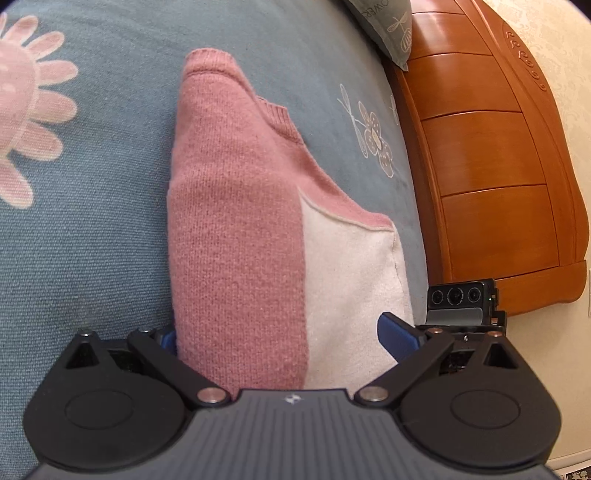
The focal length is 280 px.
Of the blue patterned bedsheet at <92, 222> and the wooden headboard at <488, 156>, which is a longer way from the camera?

My answer is the wooden headboard.

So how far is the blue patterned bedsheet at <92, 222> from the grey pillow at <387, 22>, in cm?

Looks like 89.2 cm.

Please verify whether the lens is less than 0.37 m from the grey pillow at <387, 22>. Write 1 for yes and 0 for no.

0

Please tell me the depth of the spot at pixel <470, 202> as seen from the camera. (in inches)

The depth is 26.5 in.

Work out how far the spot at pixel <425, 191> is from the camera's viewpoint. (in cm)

That's 73.4 cm.

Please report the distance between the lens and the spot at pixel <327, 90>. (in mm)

About 332 mm from the camera.

